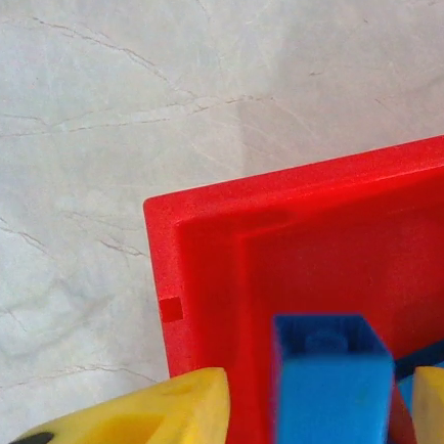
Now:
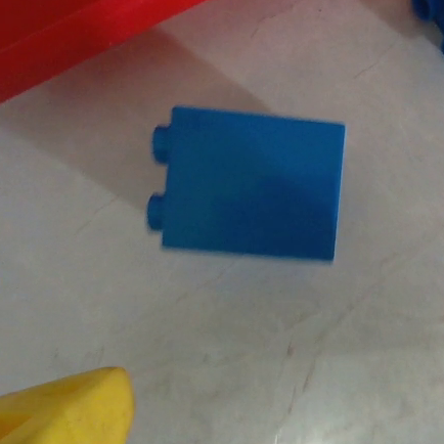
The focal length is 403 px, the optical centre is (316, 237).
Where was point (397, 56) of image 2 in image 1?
out of view
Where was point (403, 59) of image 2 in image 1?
out of view
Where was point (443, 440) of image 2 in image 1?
out of view
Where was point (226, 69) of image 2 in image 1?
out of view
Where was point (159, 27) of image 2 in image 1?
out of view
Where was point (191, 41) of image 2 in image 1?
out of view
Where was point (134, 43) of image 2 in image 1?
out of view
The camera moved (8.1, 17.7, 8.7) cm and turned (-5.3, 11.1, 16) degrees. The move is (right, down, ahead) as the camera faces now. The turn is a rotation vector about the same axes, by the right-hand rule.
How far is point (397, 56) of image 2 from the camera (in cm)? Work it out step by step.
Match in image 1: out of view, so can't triangulate
Estimated depth ≈ 12.2 cm
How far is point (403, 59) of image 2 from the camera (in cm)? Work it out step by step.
Match in image 1: out of view, so can't triangulate
Estimated depth ≈ 12.2 cm
